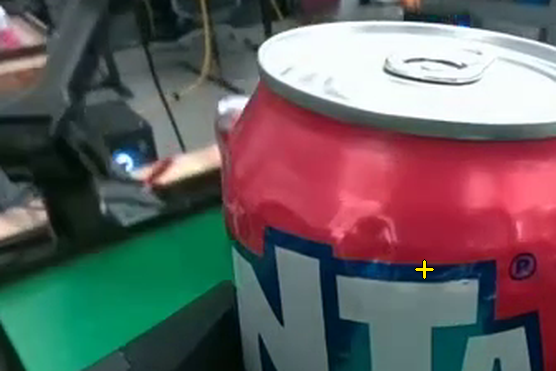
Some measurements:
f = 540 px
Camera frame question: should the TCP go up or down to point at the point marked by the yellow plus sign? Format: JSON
{"answer": "up"}
